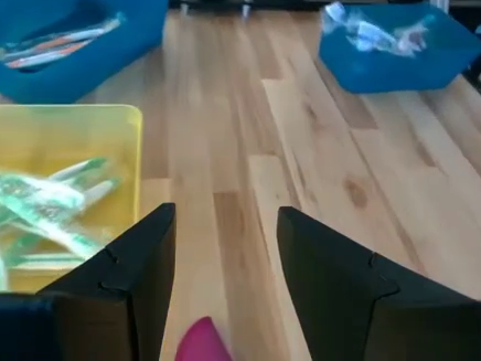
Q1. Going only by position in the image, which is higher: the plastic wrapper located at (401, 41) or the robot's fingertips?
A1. The plastic wrapper located at (401, 41) is higher in the image.

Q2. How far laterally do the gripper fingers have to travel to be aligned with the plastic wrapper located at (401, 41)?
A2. Lining my fingers up with the plastic wrapper located at (401, 41) takes a sideways move of 9.2 inches right.

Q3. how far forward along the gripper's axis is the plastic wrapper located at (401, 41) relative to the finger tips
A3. Moving straight along its axis, the tool tip reaches the level of the plastic wrapper located at (401, 41) after 14.0 inches.

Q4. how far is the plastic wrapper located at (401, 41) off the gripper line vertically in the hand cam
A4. In the wrist view, the vertical jog that puts the tool tip in line with the plastic wrapper located at (401, 41) is 2.0 inches up.

